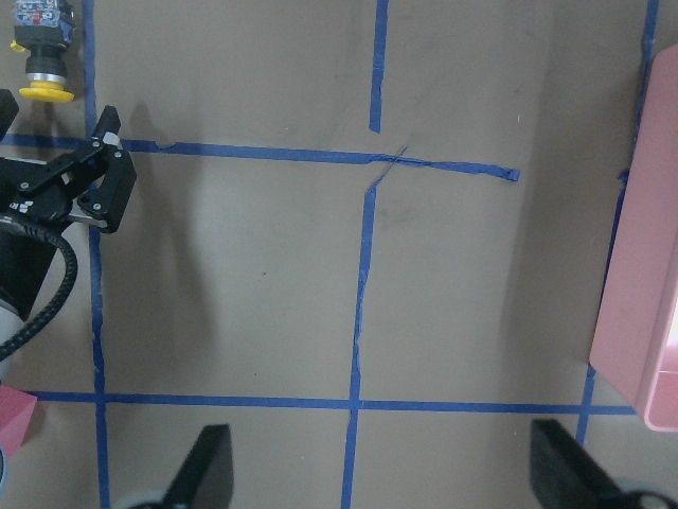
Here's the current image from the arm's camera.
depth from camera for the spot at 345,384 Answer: 0.476 metres
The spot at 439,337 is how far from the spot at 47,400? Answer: 0.377 metres
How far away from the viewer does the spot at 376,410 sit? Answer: 0.483 metres
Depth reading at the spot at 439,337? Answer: 0.472 metres
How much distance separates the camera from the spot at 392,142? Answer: 0.435 metres
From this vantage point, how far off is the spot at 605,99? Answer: 0.437 metres
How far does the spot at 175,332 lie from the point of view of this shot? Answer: 0.457 metres
